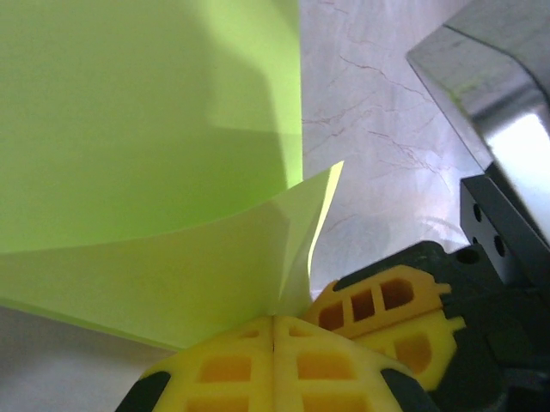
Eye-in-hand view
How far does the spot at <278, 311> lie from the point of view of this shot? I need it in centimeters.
9.8 cm
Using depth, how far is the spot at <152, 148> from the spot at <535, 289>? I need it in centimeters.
9.8 cm
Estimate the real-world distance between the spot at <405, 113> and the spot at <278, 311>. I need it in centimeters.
11.0 cm
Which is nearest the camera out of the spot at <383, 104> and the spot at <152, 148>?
the spot at <152, 148>
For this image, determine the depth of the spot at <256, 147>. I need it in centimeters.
9.5 cm
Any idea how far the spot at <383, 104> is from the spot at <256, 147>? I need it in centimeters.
7.3 cm
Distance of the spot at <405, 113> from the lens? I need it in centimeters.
15.5 cm
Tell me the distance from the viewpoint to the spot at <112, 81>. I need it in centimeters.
6.7 cm
